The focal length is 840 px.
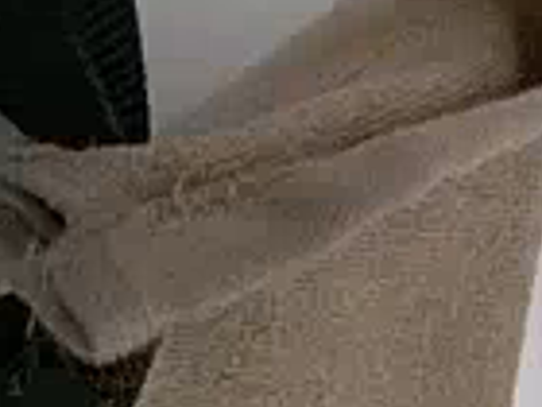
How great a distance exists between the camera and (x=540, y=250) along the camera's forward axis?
0.811 feet

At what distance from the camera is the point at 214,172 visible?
170 millimetres

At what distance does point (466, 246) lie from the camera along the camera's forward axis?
234 millimetres

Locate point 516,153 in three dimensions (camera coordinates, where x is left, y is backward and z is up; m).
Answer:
(-0.068, -0.228, 0.014)

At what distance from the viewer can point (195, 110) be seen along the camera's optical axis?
0.636ft

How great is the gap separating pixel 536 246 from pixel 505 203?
0.02 m

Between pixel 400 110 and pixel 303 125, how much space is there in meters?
0.03

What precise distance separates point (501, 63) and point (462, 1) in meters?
0.02

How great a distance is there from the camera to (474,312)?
0.799 ft

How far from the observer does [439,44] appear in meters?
0.21

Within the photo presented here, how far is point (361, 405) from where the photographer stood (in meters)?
0.24

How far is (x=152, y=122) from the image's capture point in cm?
19.1

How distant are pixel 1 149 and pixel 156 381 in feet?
0.21

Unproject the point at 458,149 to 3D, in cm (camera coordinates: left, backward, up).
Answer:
(-4.2, -18.5, 1.2)

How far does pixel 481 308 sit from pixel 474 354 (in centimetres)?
1.5

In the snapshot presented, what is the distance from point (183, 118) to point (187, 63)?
0.039 feet

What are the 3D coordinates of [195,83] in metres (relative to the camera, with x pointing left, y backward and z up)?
(0.016, -0.192, 0.026)

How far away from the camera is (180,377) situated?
0.680 feet
